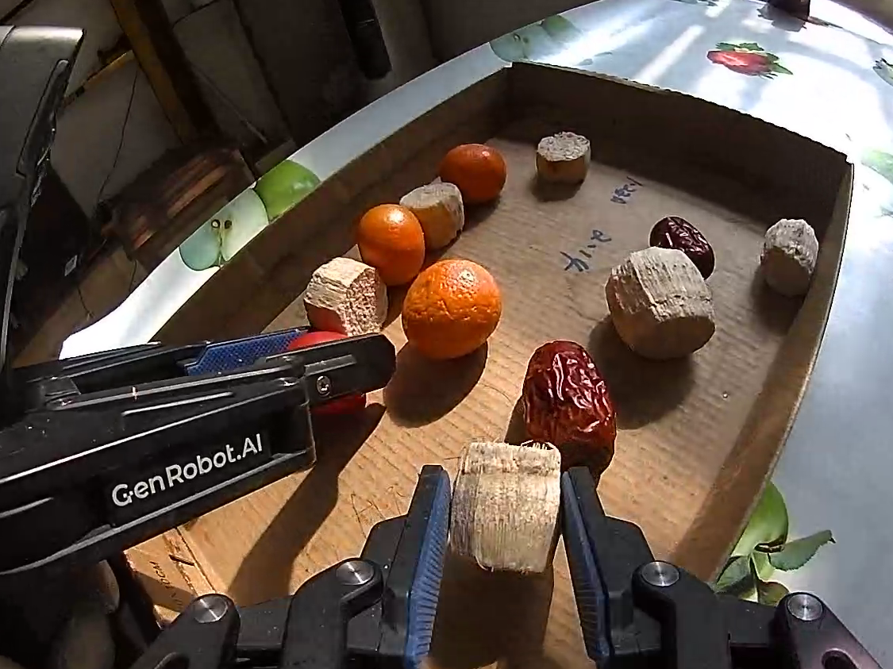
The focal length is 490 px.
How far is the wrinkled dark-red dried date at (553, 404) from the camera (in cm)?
14.4
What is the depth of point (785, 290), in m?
0.167
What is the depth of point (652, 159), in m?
0.231
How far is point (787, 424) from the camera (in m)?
0.108
